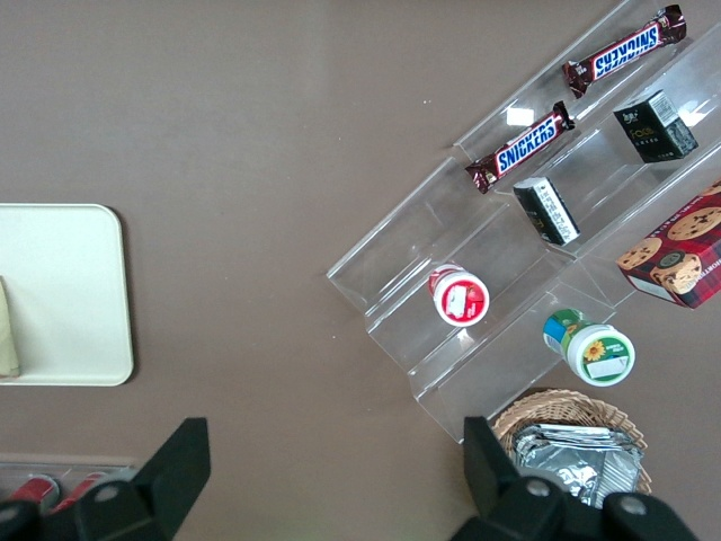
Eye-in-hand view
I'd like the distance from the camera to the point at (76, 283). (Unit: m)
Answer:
0.622 m
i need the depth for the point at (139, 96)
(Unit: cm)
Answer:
58.0 cm
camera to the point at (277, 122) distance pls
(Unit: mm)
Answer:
581 mm
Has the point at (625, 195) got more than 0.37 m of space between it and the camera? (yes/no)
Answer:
Yes
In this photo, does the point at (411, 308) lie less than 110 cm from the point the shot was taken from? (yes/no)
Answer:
Yes
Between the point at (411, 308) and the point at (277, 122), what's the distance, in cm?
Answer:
29.9 cm
